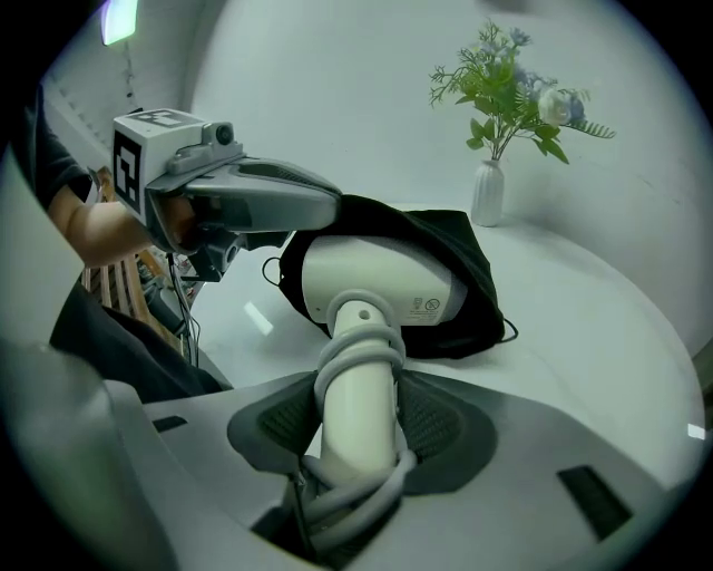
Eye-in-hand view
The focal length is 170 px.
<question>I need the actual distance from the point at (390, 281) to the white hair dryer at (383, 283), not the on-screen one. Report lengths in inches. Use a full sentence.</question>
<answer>The vector from the point at (390, 281) to the white hair dryer at (383, 283) has a length of 0.2 inches.</answer>
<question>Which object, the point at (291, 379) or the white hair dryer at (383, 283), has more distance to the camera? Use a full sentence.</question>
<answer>Seen from the camera, of the point at (291, 379) and the white hair dryer at (383, 283) the further one is the white hair dryer at (383, 283).</answer>
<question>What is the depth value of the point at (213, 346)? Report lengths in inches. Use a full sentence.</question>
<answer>The camera's distance to the point at (213, 346) comes out to 8.2 inches.</answer>
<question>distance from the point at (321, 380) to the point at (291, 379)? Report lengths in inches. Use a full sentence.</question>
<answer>Measured point to point, the point at (321, 380) and the point at (291, 379) are 0.7 inches apart.</answer>
